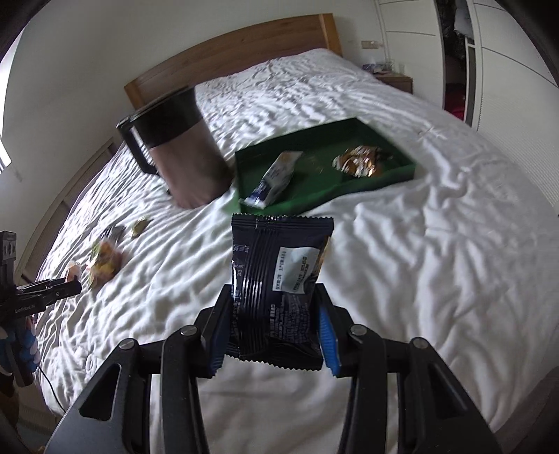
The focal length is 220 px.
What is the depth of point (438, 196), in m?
0.257
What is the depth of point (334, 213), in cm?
29.5
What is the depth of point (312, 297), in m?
0.103
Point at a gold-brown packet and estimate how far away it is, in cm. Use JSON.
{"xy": [359, 161], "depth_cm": 31.3}
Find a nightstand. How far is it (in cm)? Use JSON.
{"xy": [394, 82], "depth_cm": 115.8}
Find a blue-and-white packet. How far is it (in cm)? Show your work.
Position in the image: (276, 177)
Edges: (266, 172), (285, 188)
Span in pixels = √((285 - 266)² + (188 - 172)²) = 25 px
True span ≈ 4.1 cm
Distance from the camera = focal length · true span / span in pixels = 220 · 4.1 / 25 = 36.1 cm
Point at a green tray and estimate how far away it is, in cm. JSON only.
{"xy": [312, 203], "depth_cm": 31.0}
